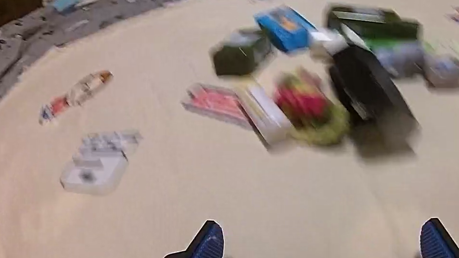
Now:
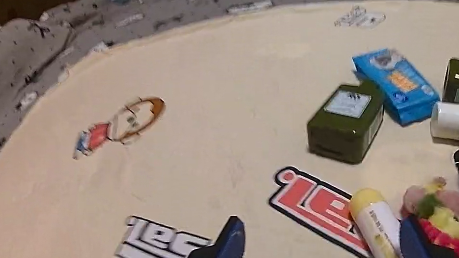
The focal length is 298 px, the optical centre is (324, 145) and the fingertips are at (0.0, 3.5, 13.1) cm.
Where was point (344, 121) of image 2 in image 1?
[237, 49]
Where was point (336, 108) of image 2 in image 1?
[231, 43]
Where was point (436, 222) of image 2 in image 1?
[292, 88]
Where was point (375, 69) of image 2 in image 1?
[270, 21]
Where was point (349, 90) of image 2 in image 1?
[243, 33]
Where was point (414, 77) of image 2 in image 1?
[300, 22]
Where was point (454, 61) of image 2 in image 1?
[331, 5]
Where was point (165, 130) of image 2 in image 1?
[112, 89]
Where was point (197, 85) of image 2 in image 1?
[136, 56]
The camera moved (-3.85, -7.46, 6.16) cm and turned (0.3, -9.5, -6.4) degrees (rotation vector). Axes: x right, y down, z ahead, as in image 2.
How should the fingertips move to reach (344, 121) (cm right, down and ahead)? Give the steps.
Match in image 1: (237, 49)
Lens distortion: too large to triangulate
Depth ≈ 19.3 cm
Right of the camera = (x − centre x) × depth / focal length = (344 − 324) × 19.3 / 298 = 1.3 cm
Down from the camera = (y − centre y) × depth / focal length = (121 − 145) × 19.3 / 298 = -1.6 cm
Offset = (right, down, depth) − fingertips = (1.3, -1.6, 19.3) − (0.0, 3.5, 13.1) = (1.3, -5.1, 6.2) cm
Between the fingers? no
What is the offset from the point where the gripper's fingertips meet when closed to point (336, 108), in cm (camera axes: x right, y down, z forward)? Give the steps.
Match in image 1: (231, 43)
Lens distortion: too large to triangulate
Depth ≈ 20.5 cm
Right of the camera = (x − centre x) × depth / focal length = (336 − 324) × 20.5 / 298 = 0.8 cm
Down from the camera = (y − centre y) × depth / focal length = (108 − 145) × 20.5 / 298 = -2.5 cm
Offset = (right, down, depth) − fingertips = (0.8, -2.5, 20.5) − (0.0, 3.5, 13.1) = (0.8, -6.0, 7.4) cm
Between the fingers? no
